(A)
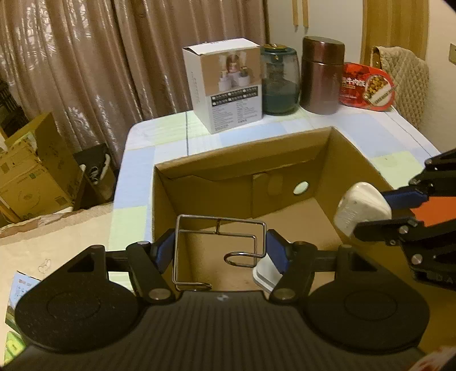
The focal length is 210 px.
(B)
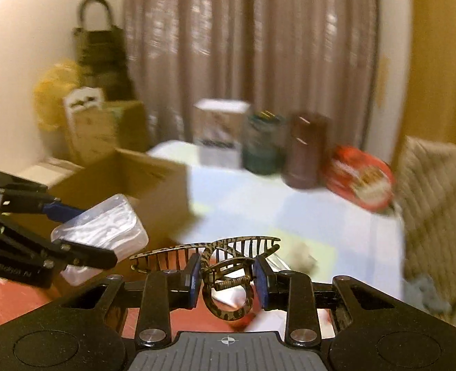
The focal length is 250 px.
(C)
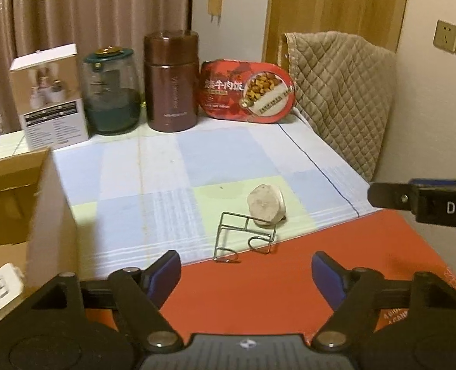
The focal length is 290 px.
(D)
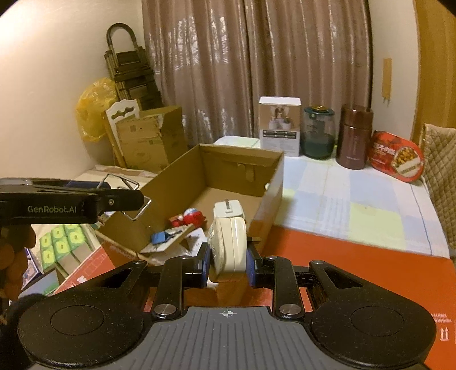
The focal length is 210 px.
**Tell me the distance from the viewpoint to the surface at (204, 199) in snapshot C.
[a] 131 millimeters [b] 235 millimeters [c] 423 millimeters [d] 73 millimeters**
[c] 423 millimeters

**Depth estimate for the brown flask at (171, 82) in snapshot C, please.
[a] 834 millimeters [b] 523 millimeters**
[b] 523 millimeters

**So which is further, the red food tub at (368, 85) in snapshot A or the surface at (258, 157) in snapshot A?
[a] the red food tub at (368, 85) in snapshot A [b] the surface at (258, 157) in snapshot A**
[a] the red food tub at (368, 85) in snapshot A

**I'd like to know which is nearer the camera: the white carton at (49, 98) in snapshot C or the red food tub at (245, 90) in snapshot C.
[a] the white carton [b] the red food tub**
[a] the white carton

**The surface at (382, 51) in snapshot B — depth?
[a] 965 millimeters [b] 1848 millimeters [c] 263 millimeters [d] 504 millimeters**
[a] 965 millimeters

